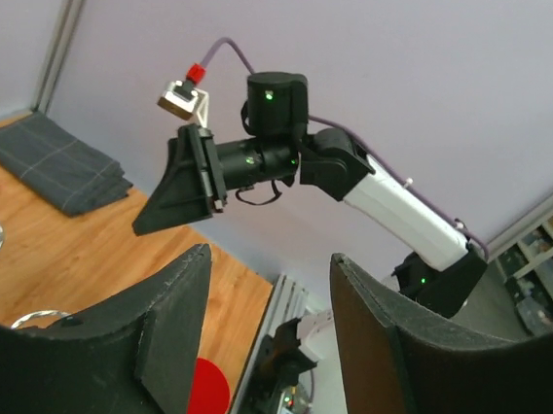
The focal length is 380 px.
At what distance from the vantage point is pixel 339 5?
2.257ft

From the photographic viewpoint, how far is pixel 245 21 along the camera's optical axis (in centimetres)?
73.7

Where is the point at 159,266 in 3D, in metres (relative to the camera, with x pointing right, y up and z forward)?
(-0.241, -0.123, 0.775)

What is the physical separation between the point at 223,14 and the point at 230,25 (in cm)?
2.5

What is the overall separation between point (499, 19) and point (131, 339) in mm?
785

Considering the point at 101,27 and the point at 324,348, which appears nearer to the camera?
the point at 324,348

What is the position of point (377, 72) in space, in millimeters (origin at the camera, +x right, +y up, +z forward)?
(191, 256, 724)

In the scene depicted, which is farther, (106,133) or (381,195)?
(106,133)

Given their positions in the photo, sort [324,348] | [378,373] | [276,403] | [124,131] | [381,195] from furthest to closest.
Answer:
[124,131] → [276,403] → [324,348] → [381,195] → [378,373]

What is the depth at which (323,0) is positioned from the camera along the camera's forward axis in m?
0.689

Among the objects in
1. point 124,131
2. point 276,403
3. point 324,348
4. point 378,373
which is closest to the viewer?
point 378,373

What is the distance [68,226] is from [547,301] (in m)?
4.845

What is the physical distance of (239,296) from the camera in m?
0.848

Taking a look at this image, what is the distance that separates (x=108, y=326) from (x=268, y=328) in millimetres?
799

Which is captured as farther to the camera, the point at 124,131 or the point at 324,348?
the point at 124,131

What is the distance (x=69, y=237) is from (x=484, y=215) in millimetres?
834

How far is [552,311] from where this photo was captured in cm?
399.5

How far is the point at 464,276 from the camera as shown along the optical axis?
0.492 m

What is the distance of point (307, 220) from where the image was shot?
90.8cm

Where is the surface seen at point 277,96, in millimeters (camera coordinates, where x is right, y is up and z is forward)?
(1, 118, 408)

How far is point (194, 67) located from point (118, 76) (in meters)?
0.527

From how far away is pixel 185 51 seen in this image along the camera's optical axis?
78.9cm

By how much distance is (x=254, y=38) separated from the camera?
74.6cm
